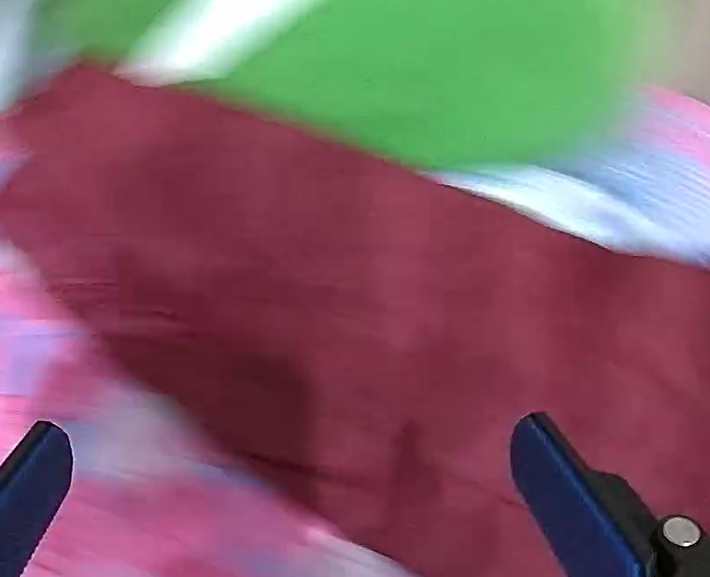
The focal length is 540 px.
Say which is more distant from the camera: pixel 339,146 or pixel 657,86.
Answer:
pixel 657,86
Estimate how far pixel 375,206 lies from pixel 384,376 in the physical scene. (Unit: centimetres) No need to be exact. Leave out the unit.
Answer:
7
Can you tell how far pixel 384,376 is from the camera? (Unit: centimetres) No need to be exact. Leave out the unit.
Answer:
19
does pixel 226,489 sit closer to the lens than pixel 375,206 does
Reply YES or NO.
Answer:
YES.
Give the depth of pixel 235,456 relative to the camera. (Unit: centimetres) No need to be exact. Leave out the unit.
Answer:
17
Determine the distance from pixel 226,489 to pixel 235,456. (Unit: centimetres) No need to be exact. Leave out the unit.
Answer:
1
